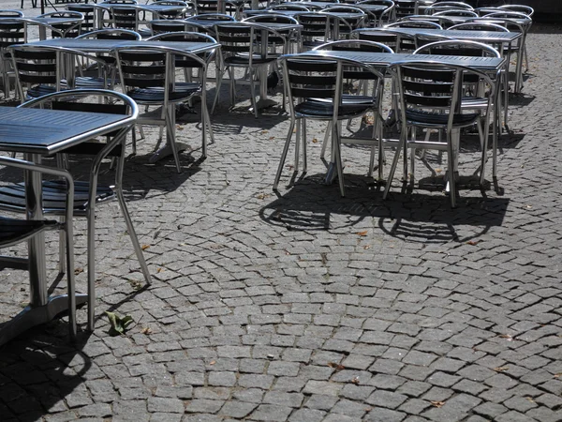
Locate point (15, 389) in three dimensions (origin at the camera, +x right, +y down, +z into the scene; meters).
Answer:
(-1.10, 0.74, 3.85)

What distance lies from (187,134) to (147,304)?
4586mm

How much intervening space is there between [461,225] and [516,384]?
240 centimetres

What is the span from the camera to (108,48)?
833 cm

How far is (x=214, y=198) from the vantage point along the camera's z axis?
22.5ft

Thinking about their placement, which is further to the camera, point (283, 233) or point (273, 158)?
point (273, 158)

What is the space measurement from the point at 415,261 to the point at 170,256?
1.46 metres

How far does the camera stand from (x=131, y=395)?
383cm

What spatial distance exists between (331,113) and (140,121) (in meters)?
1.67

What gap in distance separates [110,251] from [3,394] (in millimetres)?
1873

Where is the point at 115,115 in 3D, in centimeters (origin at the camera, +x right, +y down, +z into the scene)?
(-83, -47, 465)

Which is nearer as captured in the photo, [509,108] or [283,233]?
[283,233]

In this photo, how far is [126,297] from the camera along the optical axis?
4883 mm

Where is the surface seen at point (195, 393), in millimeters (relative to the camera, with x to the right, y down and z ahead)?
(-353, 751, 3838)

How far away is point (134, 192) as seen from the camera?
22.9 ft

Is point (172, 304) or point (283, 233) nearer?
point (172, 304)

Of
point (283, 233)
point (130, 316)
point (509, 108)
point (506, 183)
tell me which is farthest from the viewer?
point (509, 108)

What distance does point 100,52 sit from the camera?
27.2 ft

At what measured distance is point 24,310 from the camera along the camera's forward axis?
14.4 ft

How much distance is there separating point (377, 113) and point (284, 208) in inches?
50.2

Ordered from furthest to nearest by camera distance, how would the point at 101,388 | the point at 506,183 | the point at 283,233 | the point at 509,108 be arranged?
1. the point at 509,108
2. the point at 506,183
3. the point at 283,233
4. the point at 101,388

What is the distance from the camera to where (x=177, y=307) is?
476 cm

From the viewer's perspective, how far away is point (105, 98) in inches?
353
